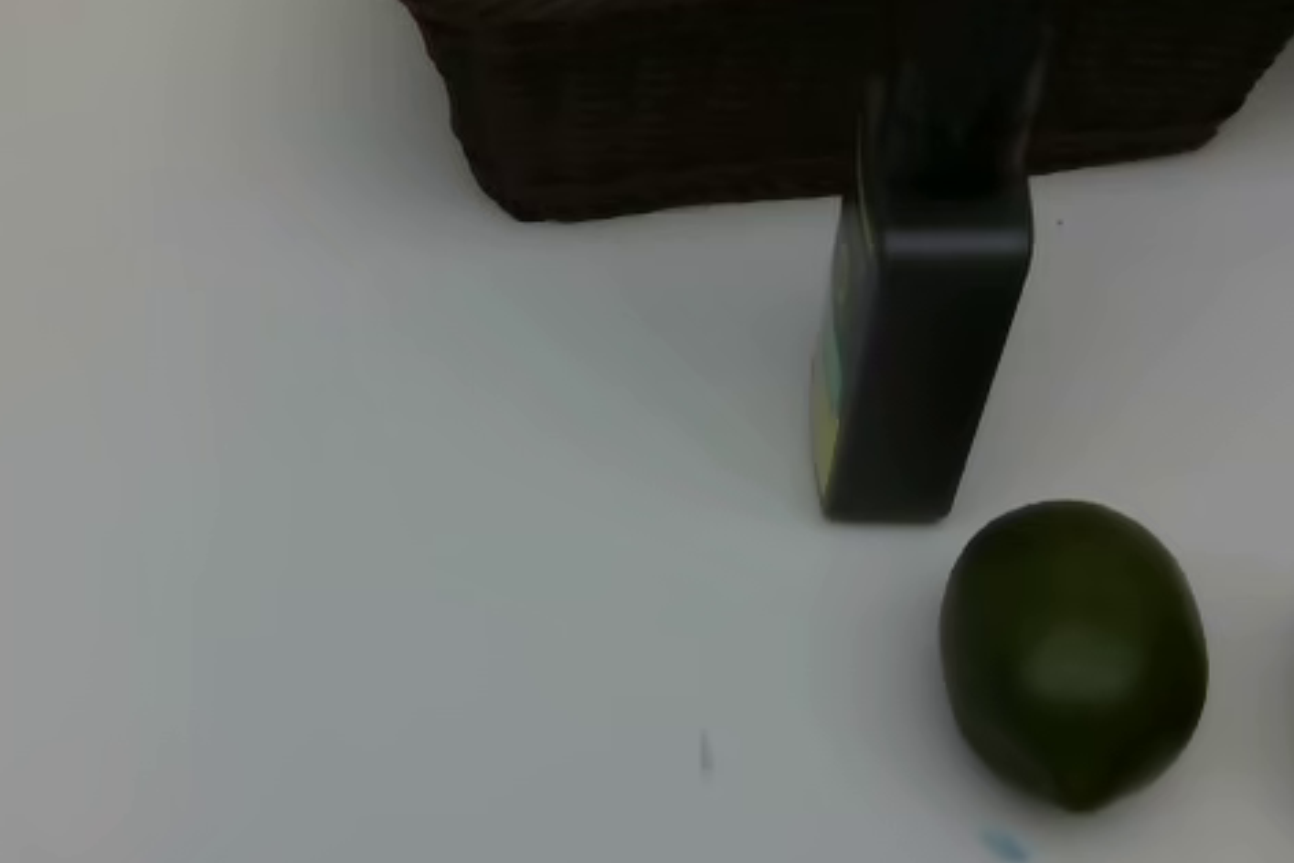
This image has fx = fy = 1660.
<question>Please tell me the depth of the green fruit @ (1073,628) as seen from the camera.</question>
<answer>37.1 cm</answer>
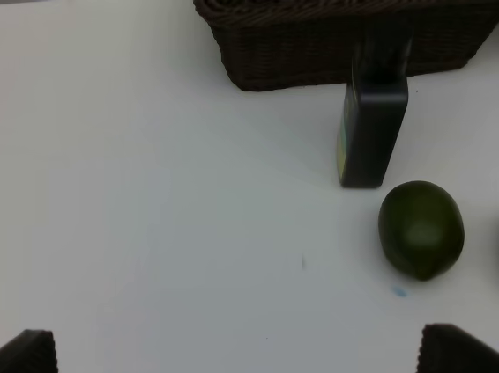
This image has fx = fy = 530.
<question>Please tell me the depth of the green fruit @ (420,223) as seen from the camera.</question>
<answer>37.1 cm</answer>
